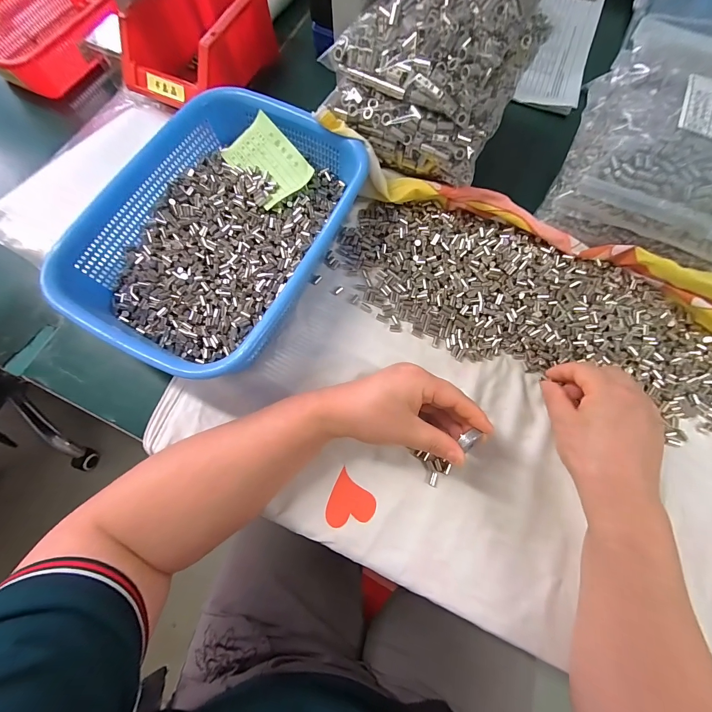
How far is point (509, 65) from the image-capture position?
31.2 cm

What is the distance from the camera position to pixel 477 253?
33.9 cm

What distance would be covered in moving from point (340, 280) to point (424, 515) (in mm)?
246

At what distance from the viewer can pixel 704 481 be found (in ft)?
0.970

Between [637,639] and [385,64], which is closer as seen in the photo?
[637,639]

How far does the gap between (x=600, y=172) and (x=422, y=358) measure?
22.7 cm

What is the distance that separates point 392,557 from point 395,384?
152 millimetres

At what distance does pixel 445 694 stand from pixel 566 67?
813 mm

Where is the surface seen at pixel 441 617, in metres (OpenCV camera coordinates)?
(0.106, 0.323, 0.400)

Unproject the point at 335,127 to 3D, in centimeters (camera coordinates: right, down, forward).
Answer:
(-2.0, -22.3, 31.6)

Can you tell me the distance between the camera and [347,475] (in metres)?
0.297

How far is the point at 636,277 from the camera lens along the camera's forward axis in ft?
1.116

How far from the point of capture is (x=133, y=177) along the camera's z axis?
1.030ft

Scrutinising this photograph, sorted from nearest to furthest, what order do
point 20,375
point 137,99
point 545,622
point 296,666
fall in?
point 545,622 < point 20,375 < point 296,666 < point 137,99

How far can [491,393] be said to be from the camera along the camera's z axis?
320mm

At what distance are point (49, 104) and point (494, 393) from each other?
690 millimetres

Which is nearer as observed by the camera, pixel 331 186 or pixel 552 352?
pixel 552 352

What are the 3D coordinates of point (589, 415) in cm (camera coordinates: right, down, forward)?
(18.0, 4.6, 24.9)

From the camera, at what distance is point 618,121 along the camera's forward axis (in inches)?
11.93

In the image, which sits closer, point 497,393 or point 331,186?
point 497,393

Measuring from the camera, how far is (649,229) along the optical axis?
0.311m

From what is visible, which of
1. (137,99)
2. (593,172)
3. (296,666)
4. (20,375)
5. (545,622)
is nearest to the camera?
(545,622)

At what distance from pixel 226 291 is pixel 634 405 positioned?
0.357m
